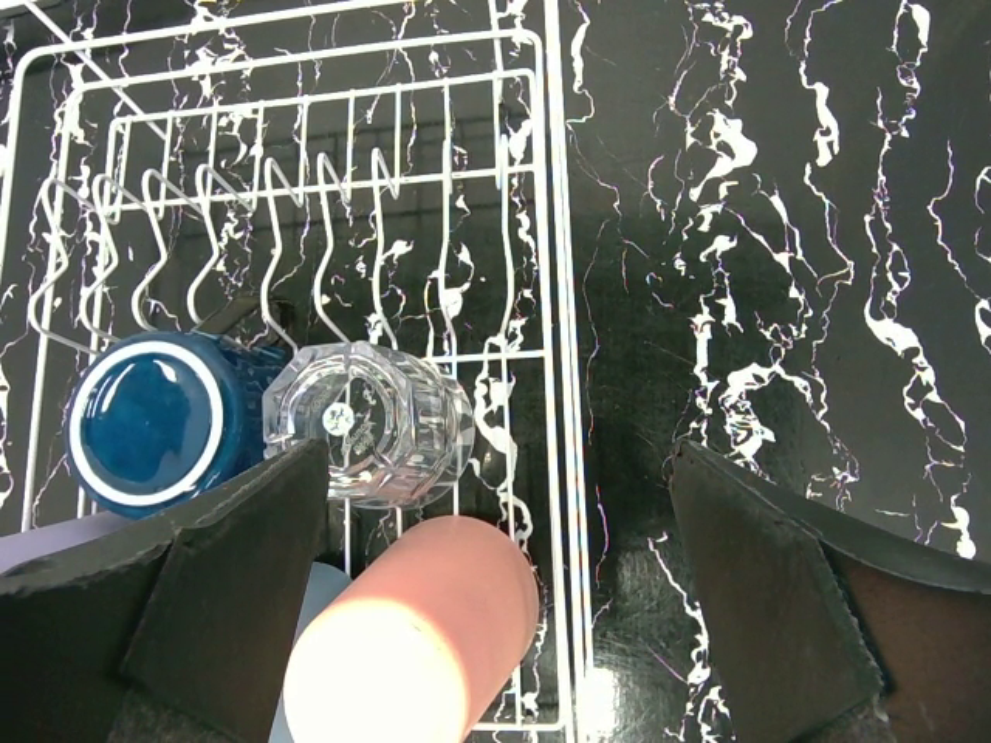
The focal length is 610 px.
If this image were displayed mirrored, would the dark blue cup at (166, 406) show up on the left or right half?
Right

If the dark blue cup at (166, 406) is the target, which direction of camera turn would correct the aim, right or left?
Left

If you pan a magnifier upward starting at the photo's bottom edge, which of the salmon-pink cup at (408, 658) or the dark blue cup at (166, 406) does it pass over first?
The salmon-pink cup

